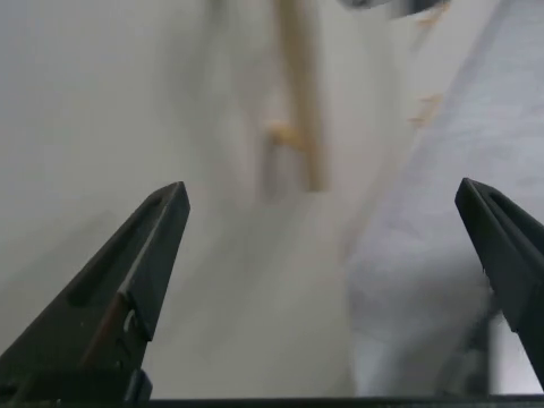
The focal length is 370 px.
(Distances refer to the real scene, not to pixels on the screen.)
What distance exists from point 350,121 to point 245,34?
27.9 cm

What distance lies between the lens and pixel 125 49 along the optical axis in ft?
0.774

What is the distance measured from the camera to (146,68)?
252mm

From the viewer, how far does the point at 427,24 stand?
0.757 meters

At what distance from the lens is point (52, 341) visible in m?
0.070

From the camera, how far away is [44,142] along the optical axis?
8.32 inches

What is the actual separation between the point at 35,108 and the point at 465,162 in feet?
3.522

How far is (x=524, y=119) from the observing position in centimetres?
111.2

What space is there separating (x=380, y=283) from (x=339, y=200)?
0.296 metres

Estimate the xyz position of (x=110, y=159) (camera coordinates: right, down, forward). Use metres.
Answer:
(-0.106, -0.029, 0.247)

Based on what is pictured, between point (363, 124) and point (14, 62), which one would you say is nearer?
point (14, 62)

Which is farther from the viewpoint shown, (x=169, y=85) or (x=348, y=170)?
(x=348, y=170)

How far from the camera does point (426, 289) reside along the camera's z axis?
76.2 centimetres

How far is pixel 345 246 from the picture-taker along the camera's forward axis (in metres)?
0.699

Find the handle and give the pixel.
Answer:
[298,102]

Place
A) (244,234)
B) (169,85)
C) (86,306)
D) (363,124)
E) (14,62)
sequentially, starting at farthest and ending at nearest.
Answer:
(363,124) → (244,234) → (169,85) → (14,62) → (86,306)

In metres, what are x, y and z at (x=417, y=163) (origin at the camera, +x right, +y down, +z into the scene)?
(0.432, -0.120, 1.057)

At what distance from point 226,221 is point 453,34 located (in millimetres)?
945
